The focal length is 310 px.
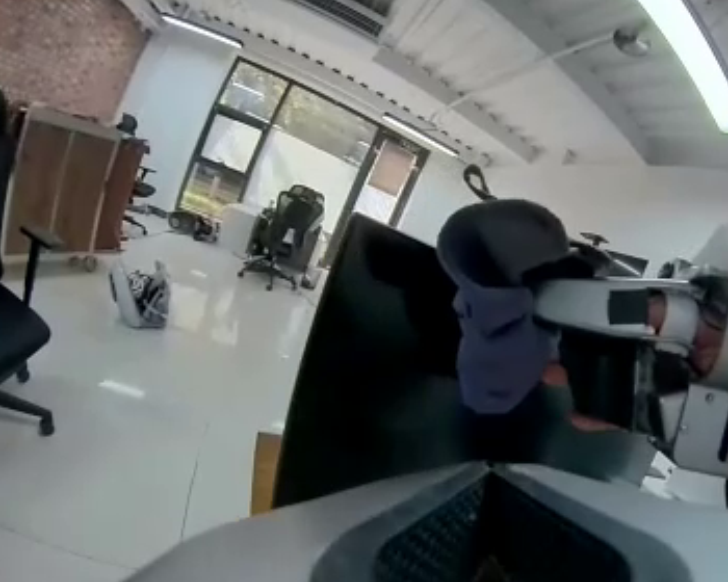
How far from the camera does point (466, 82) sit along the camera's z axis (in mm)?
2930

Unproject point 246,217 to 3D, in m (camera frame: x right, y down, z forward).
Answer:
(-1.557, -0.954, 4.269)

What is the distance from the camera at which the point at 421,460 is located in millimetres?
205

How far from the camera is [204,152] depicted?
484.5cm

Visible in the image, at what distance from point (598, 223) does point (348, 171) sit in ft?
12.88

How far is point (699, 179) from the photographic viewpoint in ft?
4.88

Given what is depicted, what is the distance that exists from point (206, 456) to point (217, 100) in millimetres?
5107

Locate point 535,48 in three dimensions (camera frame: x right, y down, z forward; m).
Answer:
(0.997, -1.675, 1.615)

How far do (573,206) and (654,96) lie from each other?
56.21 inches

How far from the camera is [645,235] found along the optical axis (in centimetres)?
186.9

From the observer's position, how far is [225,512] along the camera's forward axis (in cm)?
109.3

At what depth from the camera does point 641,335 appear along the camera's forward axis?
11.6 centimetres

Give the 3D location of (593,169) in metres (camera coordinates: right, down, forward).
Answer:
(2.297, -1.368, 2.602)

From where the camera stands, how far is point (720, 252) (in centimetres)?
9.8

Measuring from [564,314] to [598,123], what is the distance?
10.804 feet

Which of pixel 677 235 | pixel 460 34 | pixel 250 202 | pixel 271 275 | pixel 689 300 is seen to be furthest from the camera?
pixel 250 202

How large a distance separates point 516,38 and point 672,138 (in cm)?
158.4

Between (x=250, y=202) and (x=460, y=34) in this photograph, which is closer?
(x=460, y=34)

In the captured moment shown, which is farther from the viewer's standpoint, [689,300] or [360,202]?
[360,202]

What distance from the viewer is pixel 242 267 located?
3.92 m

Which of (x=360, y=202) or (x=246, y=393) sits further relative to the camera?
(x=360, y=202)

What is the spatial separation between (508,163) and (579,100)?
205.1 cm

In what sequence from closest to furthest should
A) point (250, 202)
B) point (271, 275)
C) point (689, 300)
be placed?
1. point (689, 300)
2. point (271, 275)
3. point (250, 202)
